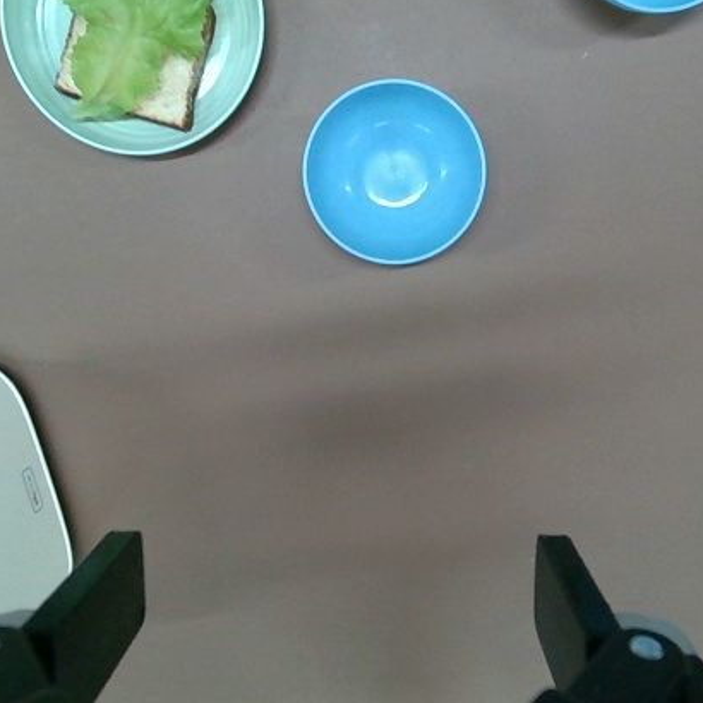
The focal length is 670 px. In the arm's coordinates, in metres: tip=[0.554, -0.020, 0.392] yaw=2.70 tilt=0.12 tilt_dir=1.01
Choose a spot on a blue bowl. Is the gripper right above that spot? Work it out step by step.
Blue bowl: pixel (396, 155)
Where the gripper would land: (378, 275)
Gap right in the image ~ 0.017 m
Gap up in the image ~ 0.098 m
Image right, in the arm's axes = (cos(yaw), sin(yaw)) = (cos(2.70), sin(2.70)) = (-0.904, 0.427)
Image up, in the arm's axes = (-sin(yaw), cos(yaw)) = (-0.427, -0.904)
Move = gap right * image right + gap up * image up = 0.017 * (-0.904, 0.427) + 0.098 * (-0.427, -0.904) = (-0.057, -0.081) m
New position = tip + move = (0.554, -0.020) + (-0.057, -0.081) = (0.497, -0.101) m
Length of the move = sqrt((-0.057)**2 + (-0.081)**2) = 0.099 m
Lined up (within 0.02 m)? 0.099 >= 0.02, so no
